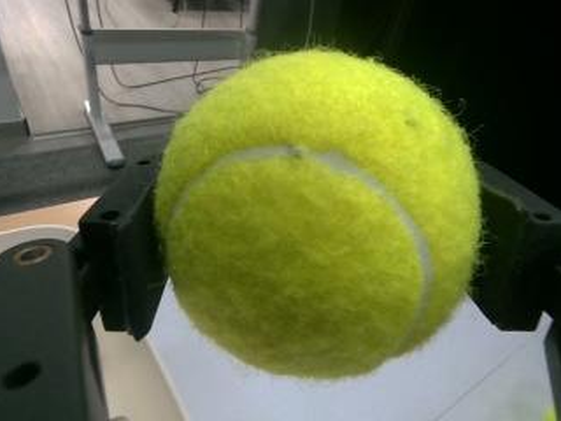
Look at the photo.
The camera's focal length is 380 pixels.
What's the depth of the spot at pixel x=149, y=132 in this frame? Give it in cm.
182.6 centimetres

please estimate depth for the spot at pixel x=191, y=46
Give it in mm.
1831 millimetres

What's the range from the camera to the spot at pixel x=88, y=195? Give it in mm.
1416 millimetres

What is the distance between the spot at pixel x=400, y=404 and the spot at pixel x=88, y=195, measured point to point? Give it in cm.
138.2 centimetres

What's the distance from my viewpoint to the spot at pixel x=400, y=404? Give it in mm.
327 millimetres

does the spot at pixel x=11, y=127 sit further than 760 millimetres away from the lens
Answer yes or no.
Yes

